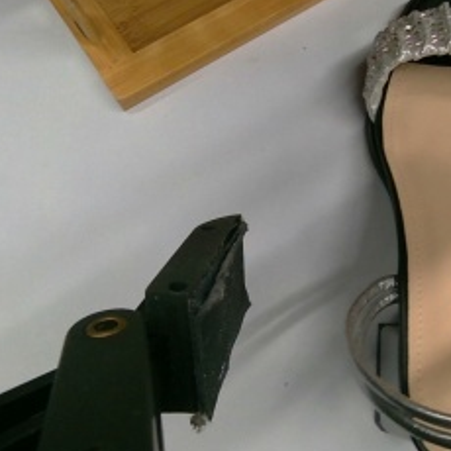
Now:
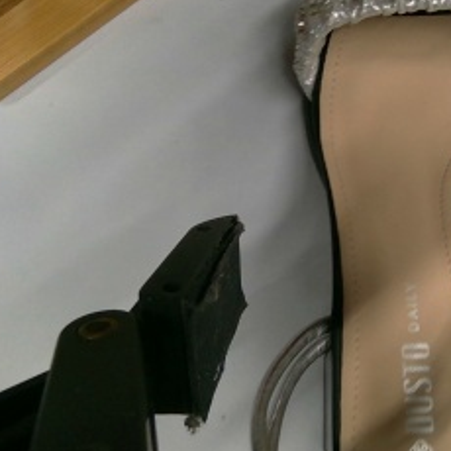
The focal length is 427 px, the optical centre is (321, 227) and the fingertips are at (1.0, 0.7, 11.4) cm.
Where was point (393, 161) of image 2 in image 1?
[441, 169]
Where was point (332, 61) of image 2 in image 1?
[392, 93]
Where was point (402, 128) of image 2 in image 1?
[447, 146]
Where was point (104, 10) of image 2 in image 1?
[219, 49]
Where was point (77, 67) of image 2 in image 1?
[191, 89]
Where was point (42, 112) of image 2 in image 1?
[159, 120]
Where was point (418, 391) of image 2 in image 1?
out of view
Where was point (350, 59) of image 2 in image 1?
[406, 93]
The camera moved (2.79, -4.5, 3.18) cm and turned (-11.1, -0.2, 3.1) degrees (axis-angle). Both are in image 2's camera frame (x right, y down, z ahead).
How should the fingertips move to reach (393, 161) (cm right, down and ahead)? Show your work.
Same point in image 1: (441, 169)
Lens distortion: small
With the camera's turn undone = (441, 169) rotated by (11.1, 0.2, -3.1) degrees = (443, 74)
Disparity in y = 74 - 161 = -87 px
Pixels from centre = 74 - 227 = -153 px
Depth = (focal length × move down - pixels from centre × move ahead) / disparity = (427 × (-4.5) - (-153) × 3.18) / (-87) = (-1921.5 - (-486.54)) / (-87) = -1434.96 / (-87) = 16.5 cm
Right of the camera = (x - centre x) × depth / focal length = (393 - 321) × 16.5 / 427 = 2.8 cm
Down from the camera = (y - centre y) × depth / focal length = (161 - 227) × 16.5 / 427 = -2.6 cm
From the fingertips = (right, down, depth) - fingertips = (2.8, -2.6, 16.5) - (1.0, 0.7, 11.4) = (1.8, -3.3, 5.1) cm
Is that point where the fingertips would close? no
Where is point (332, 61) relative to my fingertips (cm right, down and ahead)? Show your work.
Same point in image 1: (392, 93)
Lens distortion: small
With the camera's turn undone = (392, 93) rotated by (11.1, 0.2, -3.1) degrees = (389, -9)
Disparity in y = -9 - 61 = -70 px
Pixels from centre = -9 - 227 = -236 px
Depth = (focal length × move down - pixels from centre × move ahead) / disparity = (427 × (-4.5) - (-236) × 3.18) / (-70) = (-1921.5 - (-750.48)) / (-70) = -1171.02 / (-70) = 16.7 cm
Right of the camera = (x - centre x) × depth / focal length = (332 - 321) × 16.7 / 427 = 0.4 cm
Down from the camera = (y - centre y) × depth / focal length = (61 - 227) × 16.7 / 427 = -6.5 cm
From the fingertips = (right, down, depth) - fingertips = (0.4, -6.5, 16.7) - (1.0, 0.7, 11.4) = (-0.6, -7.2, 5.3) cm
Is that point where the fingertips would close? no
